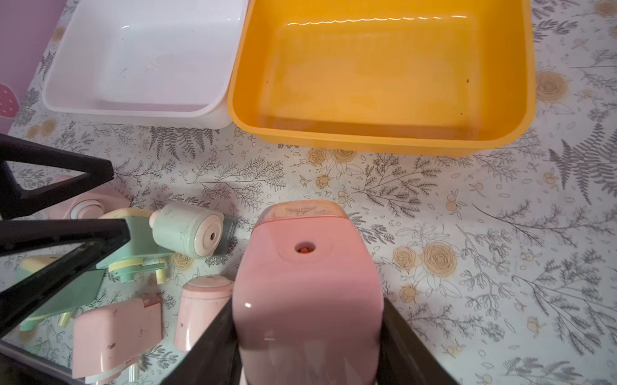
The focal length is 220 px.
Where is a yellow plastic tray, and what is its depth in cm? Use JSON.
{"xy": [401, 76], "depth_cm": 33.3}
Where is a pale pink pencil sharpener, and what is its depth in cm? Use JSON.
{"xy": [307, 301], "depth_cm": 6.9}
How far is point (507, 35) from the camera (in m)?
0.26
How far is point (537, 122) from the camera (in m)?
0.28
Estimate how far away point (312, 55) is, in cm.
37.3
